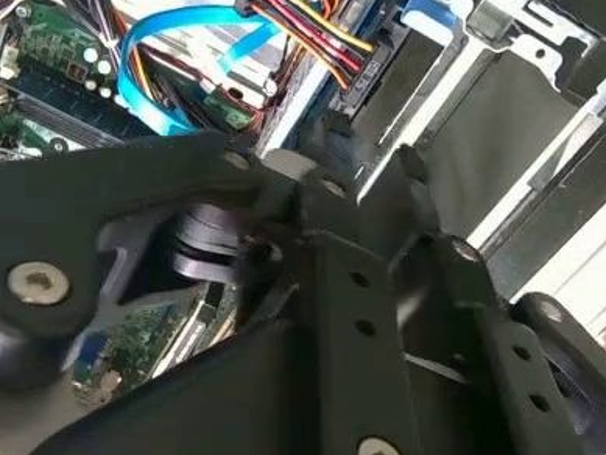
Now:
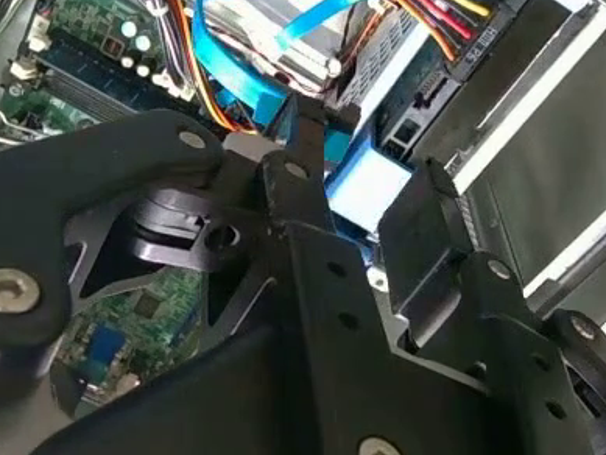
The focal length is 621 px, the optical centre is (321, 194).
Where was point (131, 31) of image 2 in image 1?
[93, 57]
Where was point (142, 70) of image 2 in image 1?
[105, 92]
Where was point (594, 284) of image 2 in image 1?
hidden
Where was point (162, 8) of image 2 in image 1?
[114, 40]
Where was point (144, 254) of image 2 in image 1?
moved
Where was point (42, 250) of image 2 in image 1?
on the gripper
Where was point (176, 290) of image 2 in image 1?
hidden
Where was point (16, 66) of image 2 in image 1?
out of view
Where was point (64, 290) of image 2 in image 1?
on the gripper
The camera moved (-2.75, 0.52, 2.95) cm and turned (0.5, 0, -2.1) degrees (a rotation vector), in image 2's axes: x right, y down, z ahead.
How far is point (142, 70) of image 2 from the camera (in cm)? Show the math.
In image 1: (105, 92)
Lens distortion: small
With the camera's turn undone = (105, 92) rotated by (-0.5, 0, 2.1) degrees = (109, 90)
Parallax in x = 109 - 142 = -33 px
Pixels from centre = 109 - 321 = -212 px
Depth = (focal length × move right - pixels from centre × move ahead) / parallax = (621 × (-2.75) - (-212) × 2.95) / (-33) = (-1707.75 - (-625.4)) / (-33) = -1082.35 / (-33) = 32.8 cm
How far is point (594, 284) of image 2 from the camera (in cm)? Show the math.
In image 1: hidden, so can't triangulate
Depth ≈ 19.5 cm
